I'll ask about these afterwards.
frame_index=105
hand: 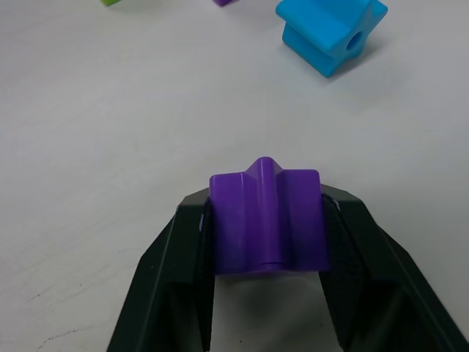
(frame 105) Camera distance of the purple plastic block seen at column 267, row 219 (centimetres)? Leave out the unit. 7.4
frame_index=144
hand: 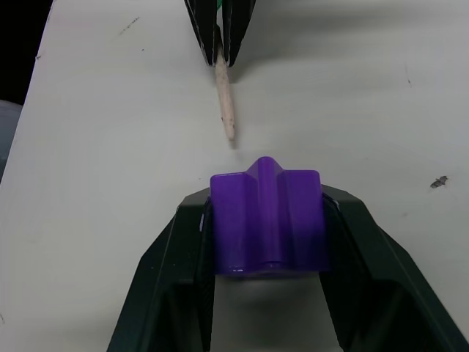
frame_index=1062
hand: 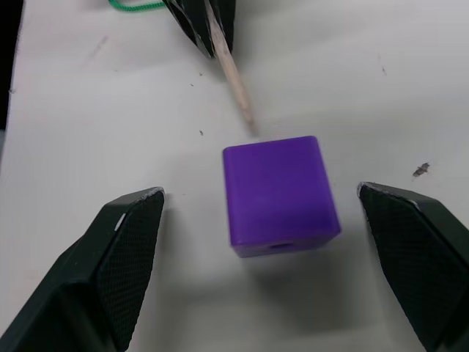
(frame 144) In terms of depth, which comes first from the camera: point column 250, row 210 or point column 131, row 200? point column 250, row 210
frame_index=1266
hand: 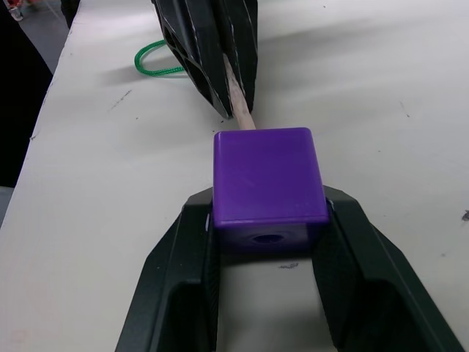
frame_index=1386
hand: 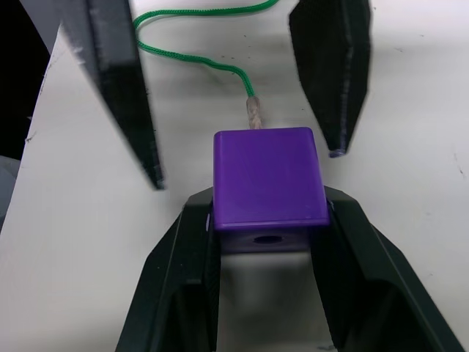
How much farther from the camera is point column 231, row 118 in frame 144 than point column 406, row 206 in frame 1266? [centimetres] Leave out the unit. 2.0
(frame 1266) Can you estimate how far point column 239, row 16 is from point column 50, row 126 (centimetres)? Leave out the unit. 10.5
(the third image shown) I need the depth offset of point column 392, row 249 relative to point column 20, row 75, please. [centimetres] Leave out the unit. -6.6
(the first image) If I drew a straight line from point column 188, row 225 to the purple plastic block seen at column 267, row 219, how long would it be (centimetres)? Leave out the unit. 2.0
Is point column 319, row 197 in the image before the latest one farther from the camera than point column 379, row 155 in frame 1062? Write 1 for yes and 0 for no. 0
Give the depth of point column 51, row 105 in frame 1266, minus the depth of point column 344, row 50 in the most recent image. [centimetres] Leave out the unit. 7.9
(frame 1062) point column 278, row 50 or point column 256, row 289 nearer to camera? point column 256, row 289
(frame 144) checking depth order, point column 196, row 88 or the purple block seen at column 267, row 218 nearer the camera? purple block seen at column 267, row 218
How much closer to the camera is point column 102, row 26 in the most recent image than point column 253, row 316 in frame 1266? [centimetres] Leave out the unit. 2.2
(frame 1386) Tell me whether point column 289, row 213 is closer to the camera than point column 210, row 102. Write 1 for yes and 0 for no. 1
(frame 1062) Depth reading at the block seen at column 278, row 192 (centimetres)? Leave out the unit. 8.2
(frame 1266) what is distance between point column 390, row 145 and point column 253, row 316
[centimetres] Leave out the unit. 8.2
